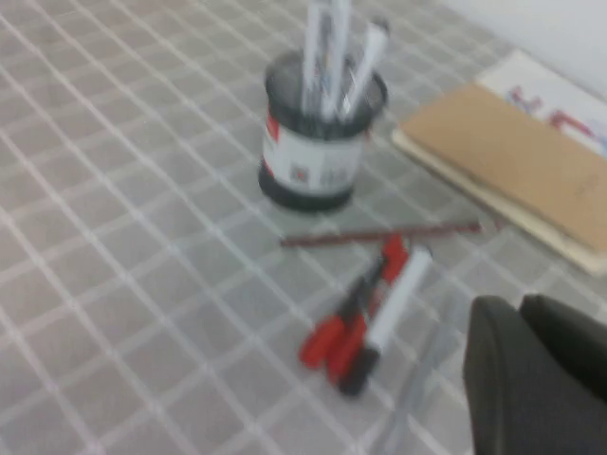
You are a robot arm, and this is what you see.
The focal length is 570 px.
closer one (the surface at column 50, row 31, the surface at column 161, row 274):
surface at column 161, row 274
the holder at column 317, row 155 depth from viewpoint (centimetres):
42.9
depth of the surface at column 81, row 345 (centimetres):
36.7
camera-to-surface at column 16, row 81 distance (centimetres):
54.0
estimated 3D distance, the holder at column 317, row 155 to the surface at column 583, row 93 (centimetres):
38.2
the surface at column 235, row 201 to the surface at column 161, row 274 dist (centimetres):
9.4
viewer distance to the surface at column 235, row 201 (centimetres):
47.1
